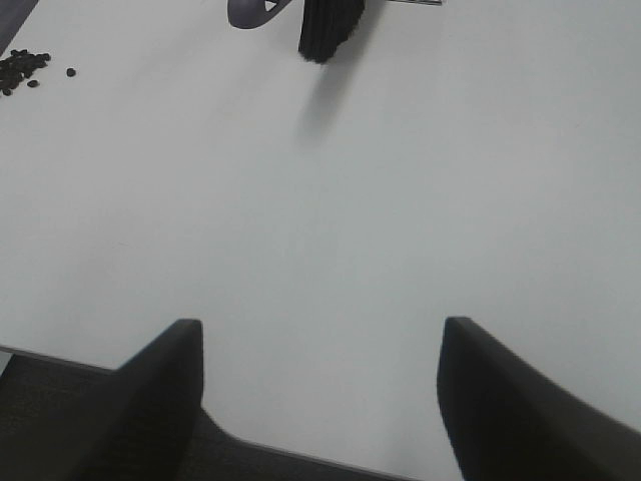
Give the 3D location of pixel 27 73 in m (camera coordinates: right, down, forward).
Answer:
(-0.293, -0.150, 0.507)

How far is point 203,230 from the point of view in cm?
40.6

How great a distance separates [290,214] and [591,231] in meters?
0.238

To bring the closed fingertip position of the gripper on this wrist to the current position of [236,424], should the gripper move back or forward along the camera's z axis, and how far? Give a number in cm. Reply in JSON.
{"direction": "forward", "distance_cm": 20.7}

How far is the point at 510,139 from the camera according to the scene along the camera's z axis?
44.9 cm

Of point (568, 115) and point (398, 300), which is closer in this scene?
point (398, 300)

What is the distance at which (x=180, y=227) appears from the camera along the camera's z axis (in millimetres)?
408

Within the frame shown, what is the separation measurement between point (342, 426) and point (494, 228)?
19.3cm

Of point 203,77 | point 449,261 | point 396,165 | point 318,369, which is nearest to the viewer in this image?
point 318,369

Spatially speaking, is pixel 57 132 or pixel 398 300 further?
pixel 57 132

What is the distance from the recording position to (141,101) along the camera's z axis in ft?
1.592

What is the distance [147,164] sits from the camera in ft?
1.456

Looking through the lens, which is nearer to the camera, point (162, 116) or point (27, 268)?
point (27, 268)

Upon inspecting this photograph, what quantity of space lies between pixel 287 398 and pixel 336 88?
29.4cm

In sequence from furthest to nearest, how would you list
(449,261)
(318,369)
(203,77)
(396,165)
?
(203,77) > (396,165) > (449,261) > (318,369)

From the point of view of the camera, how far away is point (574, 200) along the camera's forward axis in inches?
16.23

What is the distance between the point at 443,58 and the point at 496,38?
6.4 cm

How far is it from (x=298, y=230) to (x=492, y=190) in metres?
0.165

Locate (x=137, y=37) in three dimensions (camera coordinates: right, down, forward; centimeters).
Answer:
(-19.4, -19.7, 53.6)

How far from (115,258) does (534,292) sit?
31.9 centimetres

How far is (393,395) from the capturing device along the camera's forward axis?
33.4 cm

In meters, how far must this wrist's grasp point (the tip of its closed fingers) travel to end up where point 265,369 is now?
0.238

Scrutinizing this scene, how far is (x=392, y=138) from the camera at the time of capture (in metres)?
0.453

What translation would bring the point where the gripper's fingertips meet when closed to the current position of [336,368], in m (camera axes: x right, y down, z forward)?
(0.010, 0.068, 0.224)

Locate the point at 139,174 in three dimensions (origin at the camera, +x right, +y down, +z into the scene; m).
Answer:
(-0.157, -0.042, 0.438)

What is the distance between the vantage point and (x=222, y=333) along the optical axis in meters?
0.360

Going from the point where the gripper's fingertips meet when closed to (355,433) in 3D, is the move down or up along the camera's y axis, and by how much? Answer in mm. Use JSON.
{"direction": "down", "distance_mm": 103}
